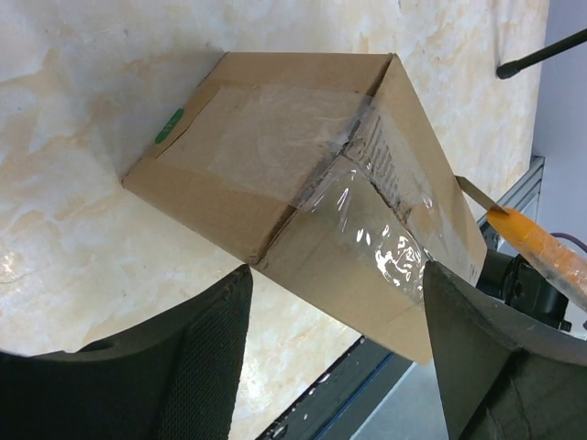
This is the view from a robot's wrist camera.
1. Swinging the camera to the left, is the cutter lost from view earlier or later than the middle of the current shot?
earlier
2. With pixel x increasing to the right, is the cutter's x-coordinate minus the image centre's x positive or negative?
positive
